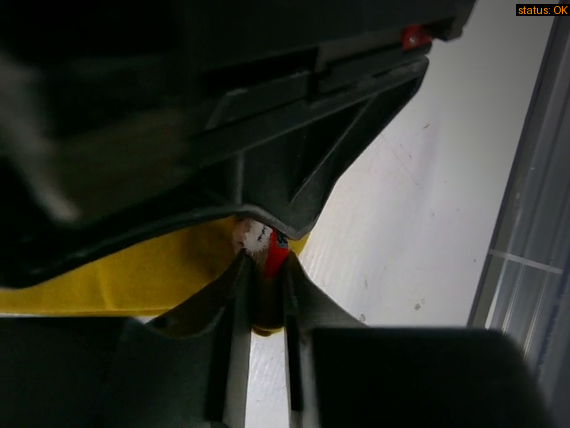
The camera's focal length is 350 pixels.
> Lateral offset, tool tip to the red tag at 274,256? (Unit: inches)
right by 0.1
